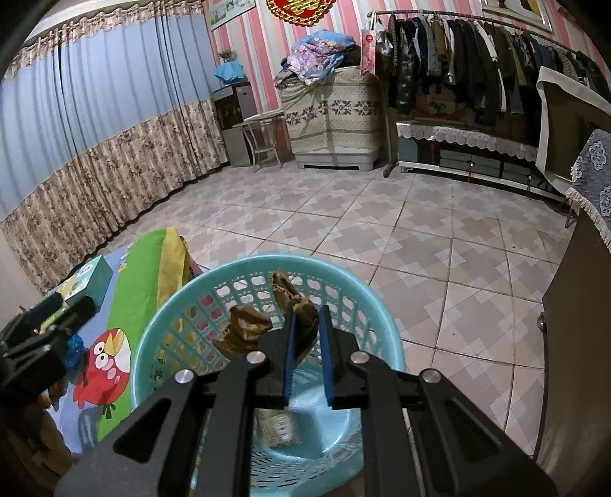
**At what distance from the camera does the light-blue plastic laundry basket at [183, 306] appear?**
0.8 feet

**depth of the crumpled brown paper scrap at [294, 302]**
0.4 feet

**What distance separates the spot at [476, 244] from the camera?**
3.0 feet

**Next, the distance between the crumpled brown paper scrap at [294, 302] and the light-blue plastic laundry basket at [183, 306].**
0.6 feet

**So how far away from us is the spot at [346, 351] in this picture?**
0.3 feet

